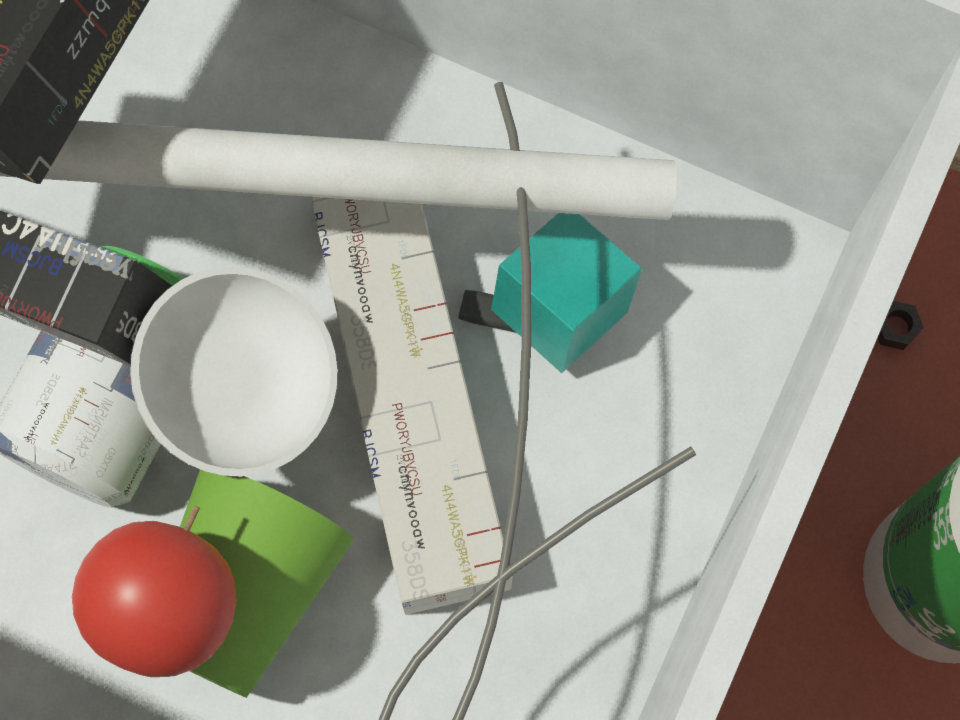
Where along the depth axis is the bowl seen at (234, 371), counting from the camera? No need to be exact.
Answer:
It's about 74 centimeters away.
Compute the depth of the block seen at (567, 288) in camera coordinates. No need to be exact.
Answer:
I'd say 76 centimeters.
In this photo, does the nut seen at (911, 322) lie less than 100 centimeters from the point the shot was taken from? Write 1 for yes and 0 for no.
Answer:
1
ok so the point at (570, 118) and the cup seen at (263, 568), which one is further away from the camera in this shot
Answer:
The point at (570, 118), by depth.
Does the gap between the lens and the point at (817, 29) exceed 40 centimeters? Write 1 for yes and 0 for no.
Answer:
1
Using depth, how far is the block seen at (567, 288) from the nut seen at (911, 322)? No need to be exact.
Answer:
I get 17 centimeters.
